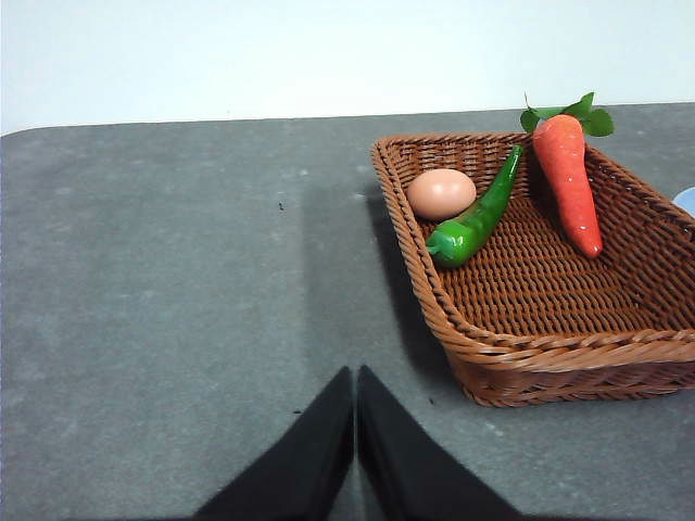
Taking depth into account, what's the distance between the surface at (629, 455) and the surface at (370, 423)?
about 0.216 metres
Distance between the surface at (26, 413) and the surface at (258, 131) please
about 0.480 metres
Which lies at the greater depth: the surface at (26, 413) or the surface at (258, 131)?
the surface at (258, 131)
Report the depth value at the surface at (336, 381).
about 0.110 metres
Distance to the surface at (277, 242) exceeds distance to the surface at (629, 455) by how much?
about 0.172 metres
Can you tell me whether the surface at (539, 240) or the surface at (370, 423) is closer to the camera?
the surface at (370, 423)
